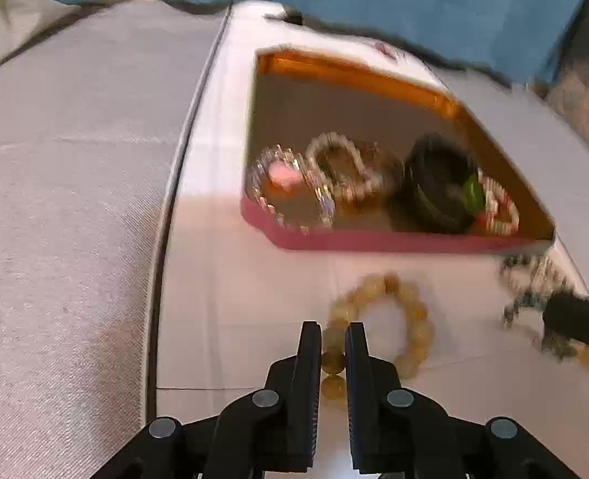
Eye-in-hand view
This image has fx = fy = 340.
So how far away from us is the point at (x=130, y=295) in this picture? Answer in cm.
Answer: 14.8 centimeters.
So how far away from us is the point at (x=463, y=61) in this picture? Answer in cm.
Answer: 46.3 centimeters.
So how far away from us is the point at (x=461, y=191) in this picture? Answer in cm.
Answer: 22.2 centimeters.
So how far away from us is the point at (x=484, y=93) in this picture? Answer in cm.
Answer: 47.1 centimeters.
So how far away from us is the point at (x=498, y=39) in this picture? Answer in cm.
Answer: 47.0 centimeters.
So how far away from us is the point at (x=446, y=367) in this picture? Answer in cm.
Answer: 15.2 centimeters.
